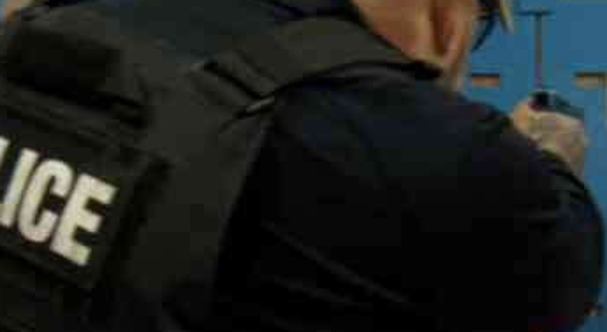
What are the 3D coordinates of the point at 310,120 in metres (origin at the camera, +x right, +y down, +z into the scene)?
(0.01, -0.04, 0.88)

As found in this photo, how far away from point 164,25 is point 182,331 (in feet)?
0.99

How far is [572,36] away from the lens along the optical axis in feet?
14.9

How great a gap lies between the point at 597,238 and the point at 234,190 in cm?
45

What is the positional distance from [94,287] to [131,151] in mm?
121

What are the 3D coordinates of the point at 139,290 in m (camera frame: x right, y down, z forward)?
(-0.13, 0.10, 0.84)

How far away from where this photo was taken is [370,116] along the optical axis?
2.88 feet

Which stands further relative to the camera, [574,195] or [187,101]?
[574,195]

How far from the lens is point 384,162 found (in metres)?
0.86

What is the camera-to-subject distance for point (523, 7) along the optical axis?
4564 millimetres

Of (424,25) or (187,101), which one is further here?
(424,25)

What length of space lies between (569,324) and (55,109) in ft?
1.87

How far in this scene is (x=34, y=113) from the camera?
39.1 inches

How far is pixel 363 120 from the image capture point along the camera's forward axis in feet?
2.87

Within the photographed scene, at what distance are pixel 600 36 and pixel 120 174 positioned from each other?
4.00 meters

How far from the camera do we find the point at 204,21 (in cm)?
96

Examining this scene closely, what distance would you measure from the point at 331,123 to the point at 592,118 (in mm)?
3928

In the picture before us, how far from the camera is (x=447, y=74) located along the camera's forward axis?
112 centimetres

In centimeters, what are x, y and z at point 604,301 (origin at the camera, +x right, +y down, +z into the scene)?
(145, 65, 459)

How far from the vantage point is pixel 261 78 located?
2.88 feet
